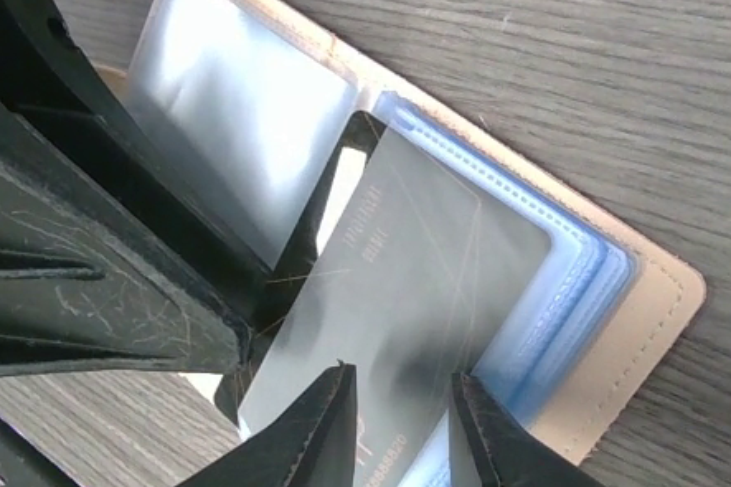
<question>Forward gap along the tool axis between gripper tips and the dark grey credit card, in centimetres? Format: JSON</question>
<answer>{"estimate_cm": 2.5}</answer>
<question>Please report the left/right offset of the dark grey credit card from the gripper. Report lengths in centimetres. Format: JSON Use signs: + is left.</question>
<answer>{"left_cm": -0.8}</answer>
